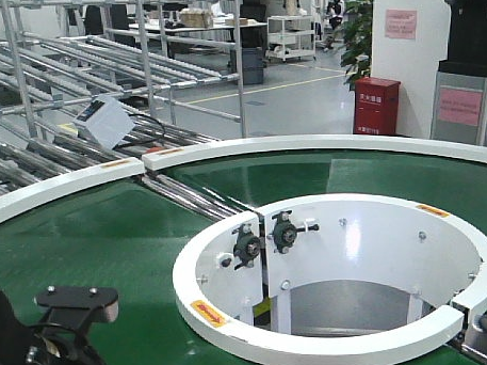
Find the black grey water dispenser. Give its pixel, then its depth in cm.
(476, 95), 328.4 cm
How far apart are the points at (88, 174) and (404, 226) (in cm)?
89.1
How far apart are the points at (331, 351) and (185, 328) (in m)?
0.269
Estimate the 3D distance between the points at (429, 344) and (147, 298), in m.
0.507
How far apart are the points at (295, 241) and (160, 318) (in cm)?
46.5
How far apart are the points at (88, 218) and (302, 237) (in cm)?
52.5
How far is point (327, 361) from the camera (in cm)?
75.9
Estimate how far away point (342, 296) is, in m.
2.400
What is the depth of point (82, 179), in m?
1.439
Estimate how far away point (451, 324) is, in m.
0.824
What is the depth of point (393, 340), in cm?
78.3
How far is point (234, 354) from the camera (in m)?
0.797
